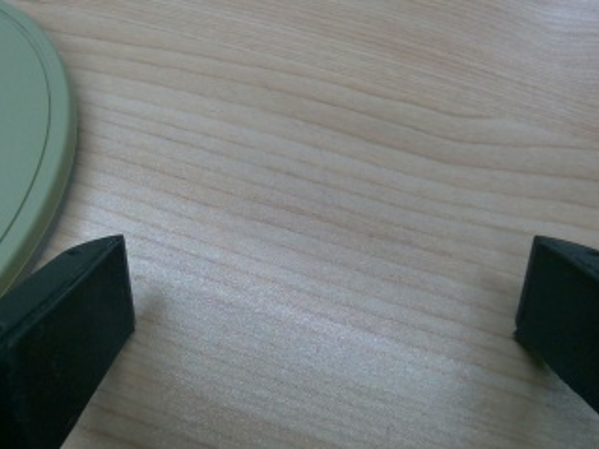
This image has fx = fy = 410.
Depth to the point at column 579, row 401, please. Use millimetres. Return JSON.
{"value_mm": 89}
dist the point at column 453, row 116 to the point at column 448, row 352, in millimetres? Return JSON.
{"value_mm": 70}
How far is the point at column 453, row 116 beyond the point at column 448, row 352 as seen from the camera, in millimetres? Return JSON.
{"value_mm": 31}
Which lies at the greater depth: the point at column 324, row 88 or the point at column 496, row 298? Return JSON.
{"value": "point at column 324, row 88"}
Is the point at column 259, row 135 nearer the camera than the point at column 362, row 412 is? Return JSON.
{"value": false}
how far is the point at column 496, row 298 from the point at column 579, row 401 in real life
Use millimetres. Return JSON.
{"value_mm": 26}
